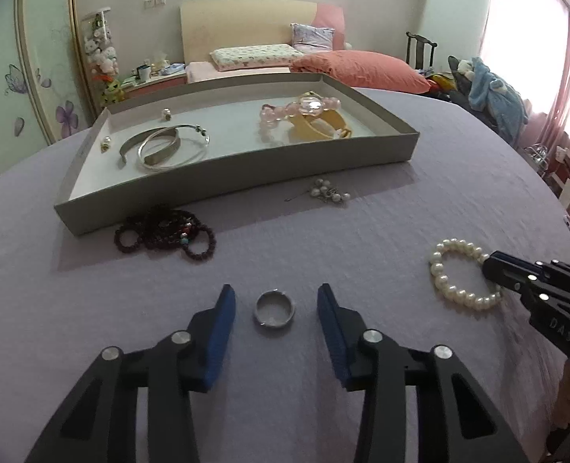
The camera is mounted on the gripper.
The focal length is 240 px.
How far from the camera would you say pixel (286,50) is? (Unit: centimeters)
Roughly 150 cm.
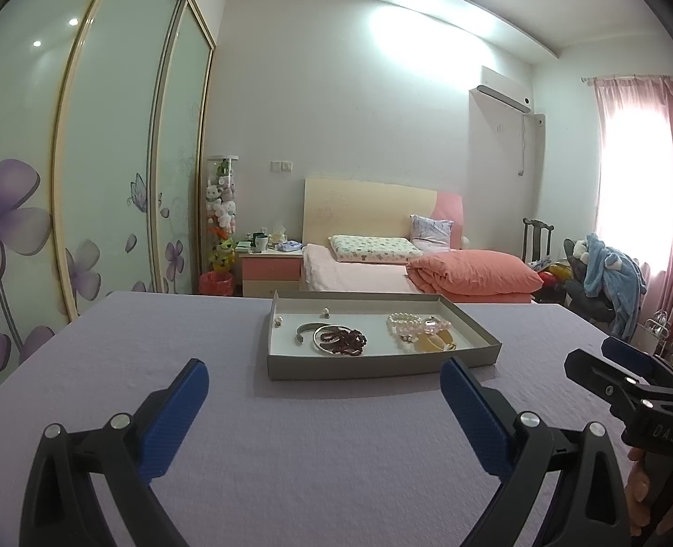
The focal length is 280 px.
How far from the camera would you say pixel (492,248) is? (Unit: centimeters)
Roughly 276 cm.
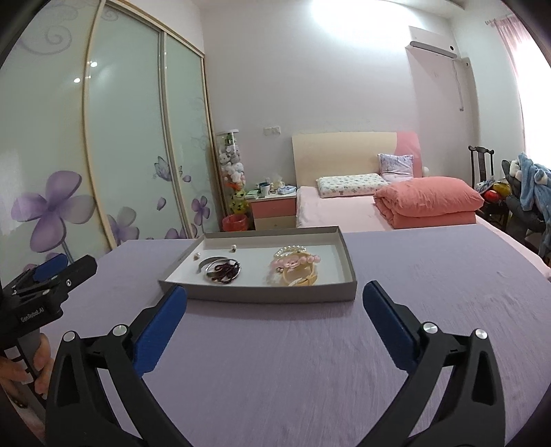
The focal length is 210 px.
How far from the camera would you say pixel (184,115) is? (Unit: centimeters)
Roughly 165 cm.
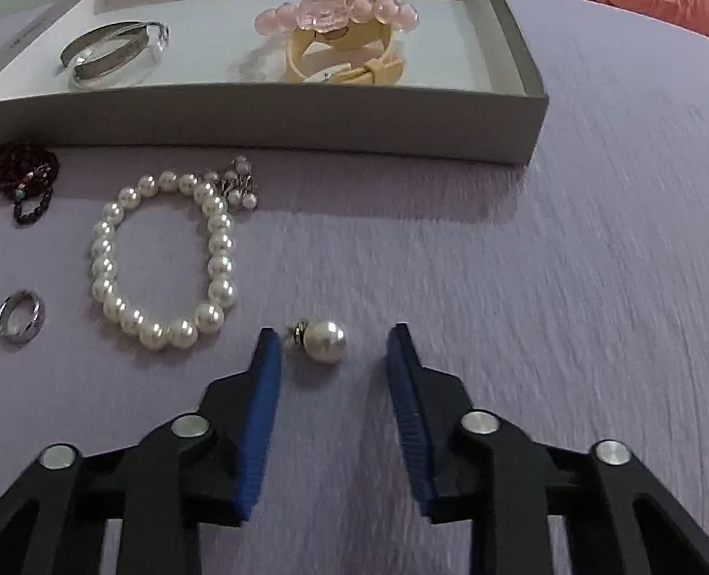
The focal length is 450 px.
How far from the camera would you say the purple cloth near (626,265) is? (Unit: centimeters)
Roughly 15 cm.
